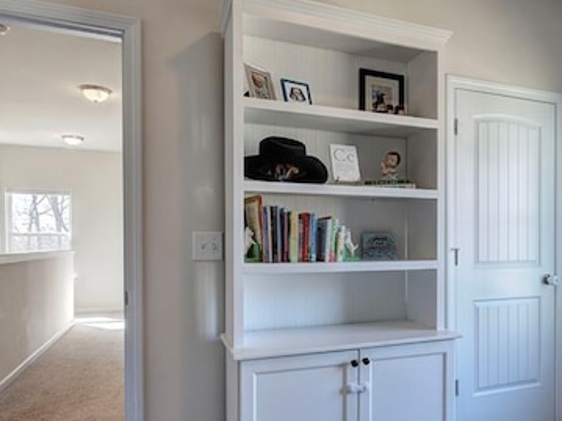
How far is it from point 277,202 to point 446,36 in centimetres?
110

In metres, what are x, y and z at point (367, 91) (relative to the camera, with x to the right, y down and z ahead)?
(0.43, -0.58, 2.32)

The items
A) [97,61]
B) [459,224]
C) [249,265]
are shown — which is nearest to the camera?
[249,265]

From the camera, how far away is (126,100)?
7.13 ft

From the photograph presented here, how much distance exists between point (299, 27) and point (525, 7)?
163cm

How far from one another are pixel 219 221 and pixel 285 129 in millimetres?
523

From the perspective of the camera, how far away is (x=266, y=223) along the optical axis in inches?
77.4

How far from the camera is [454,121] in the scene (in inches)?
101

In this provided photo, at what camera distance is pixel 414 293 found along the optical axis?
7.39 feet

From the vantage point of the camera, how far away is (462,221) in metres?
2.54

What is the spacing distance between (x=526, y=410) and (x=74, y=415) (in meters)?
2.91

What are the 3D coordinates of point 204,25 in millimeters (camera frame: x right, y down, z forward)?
(-314, -801, 2230)

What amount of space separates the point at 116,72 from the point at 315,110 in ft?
9.84

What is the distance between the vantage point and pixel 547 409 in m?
2.59

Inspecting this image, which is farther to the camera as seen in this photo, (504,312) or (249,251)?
(504,312)

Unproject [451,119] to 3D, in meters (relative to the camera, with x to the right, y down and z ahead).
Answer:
(0.96, -0.51, 2.54)

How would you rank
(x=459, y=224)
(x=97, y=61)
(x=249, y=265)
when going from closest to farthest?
(x=249, y=265) → (x=459, y=224) → (x=97, y=61)

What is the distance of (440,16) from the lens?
101 inches

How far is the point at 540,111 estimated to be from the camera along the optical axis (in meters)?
2.73

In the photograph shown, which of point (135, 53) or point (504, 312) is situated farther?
point (504, 312)

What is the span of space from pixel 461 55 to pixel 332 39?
35.0 inches

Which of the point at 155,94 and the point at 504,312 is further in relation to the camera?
the point at 504,312

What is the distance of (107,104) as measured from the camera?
5.48 meters
